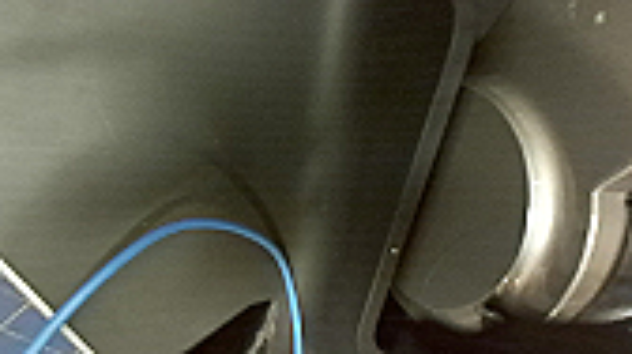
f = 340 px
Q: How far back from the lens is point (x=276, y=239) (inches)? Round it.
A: 7 in.
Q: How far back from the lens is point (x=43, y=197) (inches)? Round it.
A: 5 in.
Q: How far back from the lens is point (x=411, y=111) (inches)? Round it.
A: 5 in.
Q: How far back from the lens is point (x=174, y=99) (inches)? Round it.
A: 5 in.
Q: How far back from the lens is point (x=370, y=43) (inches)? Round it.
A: 5 in.
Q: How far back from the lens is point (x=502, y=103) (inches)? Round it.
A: 5 in.
